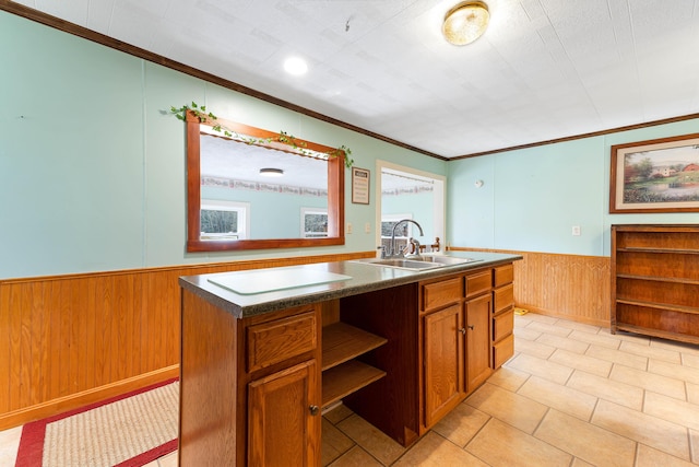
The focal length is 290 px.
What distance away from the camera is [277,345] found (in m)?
0.99

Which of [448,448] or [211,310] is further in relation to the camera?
[448,448]

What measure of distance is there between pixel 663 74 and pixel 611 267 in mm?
1851

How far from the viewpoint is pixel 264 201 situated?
635 centimetres

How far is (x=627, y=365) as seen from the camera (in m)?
2.45

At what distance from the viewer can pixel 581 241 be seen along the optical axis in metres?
3.57

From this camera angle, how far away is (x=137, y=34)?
1.80 m

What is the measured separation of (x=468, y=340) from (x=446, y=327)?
30 centimetres

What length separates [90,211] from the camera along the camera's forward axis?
1.82 meters

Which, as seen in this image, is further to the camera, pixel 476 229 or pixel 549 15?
pixel 476 229

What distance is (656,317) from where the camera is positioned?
10.1 feet

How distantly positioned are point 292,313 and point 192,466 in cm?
79

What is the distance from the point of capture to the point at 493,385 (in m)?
2.16

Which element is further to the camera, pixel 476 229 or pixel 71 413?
pixel 476 229

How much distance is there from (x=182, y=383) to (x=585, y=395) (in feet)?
8.24

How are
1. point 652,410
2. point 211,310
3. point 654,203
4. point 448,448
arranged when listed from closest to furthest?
1. point 211,310
2. point 448,448
3. point 652,410
4. point 654,203

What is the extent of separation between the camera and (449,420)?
5.83ft

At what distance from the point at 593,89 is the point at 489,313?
207cm

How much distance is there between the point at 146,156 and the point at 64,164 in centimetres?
42

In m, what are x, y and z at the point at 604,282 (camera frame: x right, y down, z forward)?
(2.93, 0.57, 3.39)

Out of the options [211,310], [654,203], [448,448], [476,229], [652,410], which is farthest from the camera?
[476,229]

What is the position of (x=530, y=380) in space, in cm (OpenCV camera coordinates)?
(137, 111, 223)

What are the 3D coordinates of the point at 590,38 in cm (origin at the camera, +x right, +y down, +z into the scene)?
(147, -119, 180)
